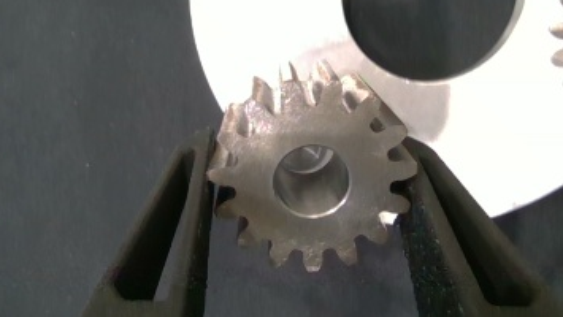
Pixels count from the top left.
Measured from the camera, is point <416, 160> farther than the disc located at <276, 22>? no
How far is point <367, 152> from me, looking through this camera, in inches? roughly 4 in
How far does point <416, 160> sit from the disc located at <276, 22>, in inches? roughly 3 in
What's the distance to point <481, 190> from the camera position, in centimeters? roughly 16 cm
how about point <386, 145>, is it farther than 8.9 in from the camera no
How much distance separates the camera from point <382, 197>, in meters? roughly 0.10 m
